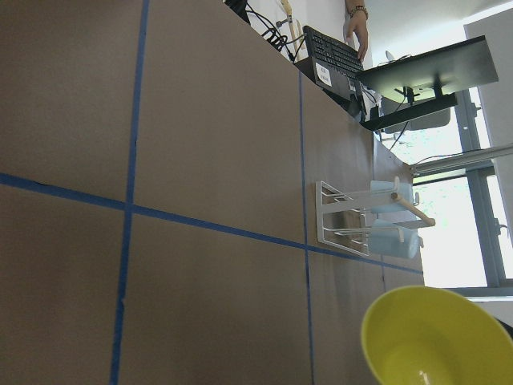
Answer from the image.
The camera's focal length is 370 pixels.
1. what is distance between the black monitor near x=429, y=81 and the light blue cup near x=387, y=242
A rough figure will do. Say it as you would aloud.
twenty-five inches
